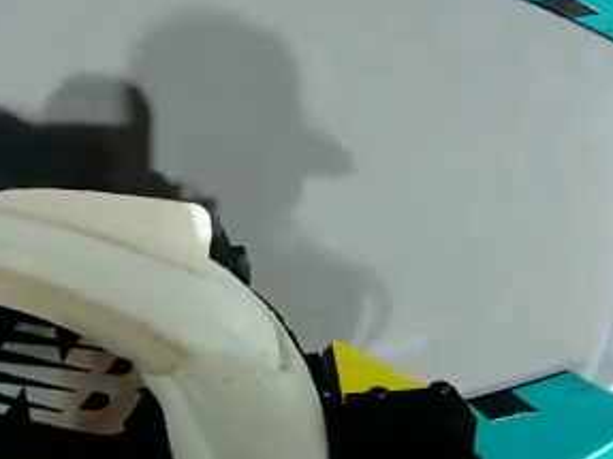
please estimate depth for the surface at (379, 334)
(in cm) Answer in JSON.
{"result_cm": 36.6}
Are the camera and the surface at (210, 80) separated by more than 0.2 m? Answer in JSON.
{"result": true}
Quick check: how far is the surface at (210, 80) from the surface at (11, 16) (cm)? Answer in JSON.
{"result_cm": 14.6}
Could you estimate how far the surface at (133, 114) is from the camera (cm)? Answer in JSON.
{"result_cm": 26.8}
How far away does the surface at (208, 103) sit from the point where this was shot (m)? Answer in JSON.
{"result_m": 0.282}
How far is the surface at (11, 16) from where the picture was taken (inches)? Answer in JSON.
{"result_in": 8.9}
